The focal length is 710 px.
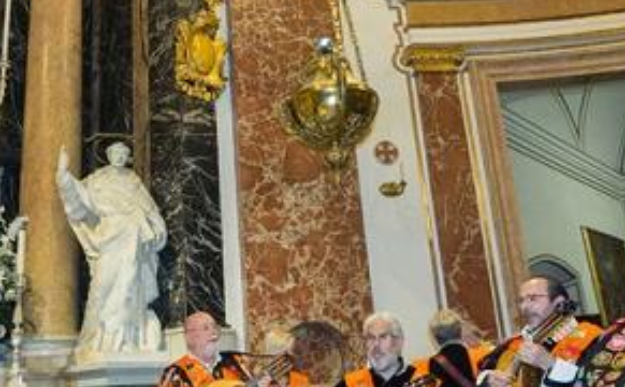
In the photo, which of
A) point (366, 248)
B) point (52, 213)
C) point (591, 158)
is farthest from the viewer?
point (591, 158)

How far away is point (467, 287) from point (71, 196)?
12.8ft

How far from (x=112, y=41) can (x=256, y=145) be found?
1901 millimetres

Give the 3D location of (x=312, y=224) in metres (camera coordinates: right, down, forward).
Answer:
(-0.01, 0.28, 6.56)

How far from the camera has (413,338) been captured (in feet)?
22.4

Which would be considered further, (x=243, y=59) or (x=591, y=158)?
(x=591, y=158)

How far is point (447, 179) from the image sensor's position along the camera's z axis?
7.41 metres

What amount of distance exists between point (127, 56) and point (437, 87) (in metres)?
3.25

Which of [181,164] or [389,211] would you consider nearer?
[181,164]

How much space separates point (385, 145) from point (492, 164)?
1.16 meters

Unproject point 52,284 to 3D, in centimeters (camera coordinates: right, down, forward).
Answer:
(-214, 75, 573)

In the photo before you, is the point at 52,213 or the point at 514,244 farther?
the point at 514,244

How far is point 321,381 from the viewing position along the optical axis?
6.33 m

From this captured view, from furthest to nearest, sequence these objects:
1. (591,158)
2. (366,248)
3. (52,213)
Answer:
1. (591,158)
2. (366,248)
3. (52,213)

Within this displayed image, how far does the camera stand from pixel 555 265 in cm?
1136

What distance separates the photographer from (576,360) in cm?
325

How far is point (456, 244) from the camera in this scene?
23.6 feet

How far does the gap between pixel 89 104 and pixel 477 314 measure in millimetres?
4306

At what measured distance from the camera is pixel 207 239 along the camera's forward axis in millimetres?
6034

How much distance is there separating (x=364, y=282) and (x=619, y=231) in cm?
834

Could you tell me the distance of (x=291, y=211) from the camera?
6496 mm

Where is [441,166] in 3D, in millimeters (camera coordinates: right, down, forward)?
(1302, -279, 7440)

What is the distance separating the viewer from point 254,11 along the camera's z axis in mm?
6901
